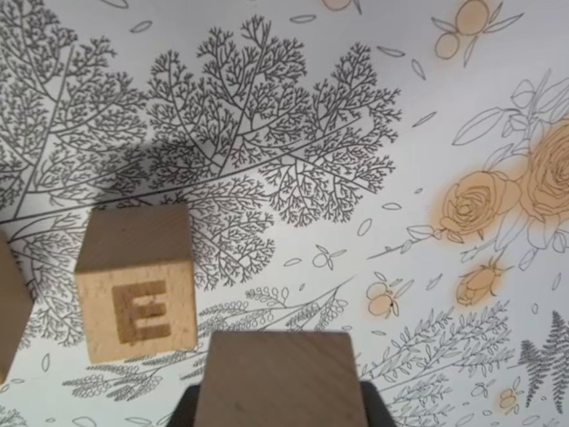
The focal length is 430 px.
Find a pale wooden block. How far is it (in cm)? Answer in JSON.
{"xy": [136, 262], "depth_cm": 11.2}
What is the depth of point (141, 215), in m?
0.130
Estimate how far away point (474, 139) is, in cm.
15.4
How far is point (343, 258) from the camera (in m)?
0.161
